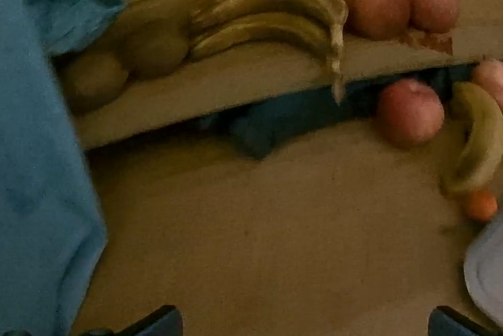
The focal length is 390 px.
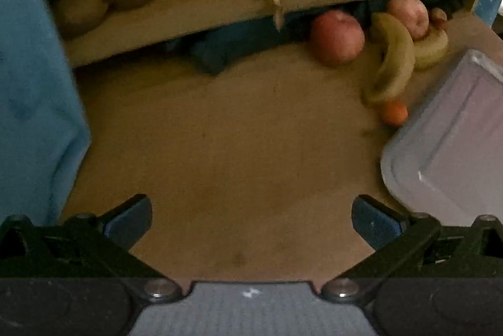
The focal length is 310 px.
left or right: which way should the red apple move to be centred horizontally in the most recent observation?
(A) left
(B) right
A
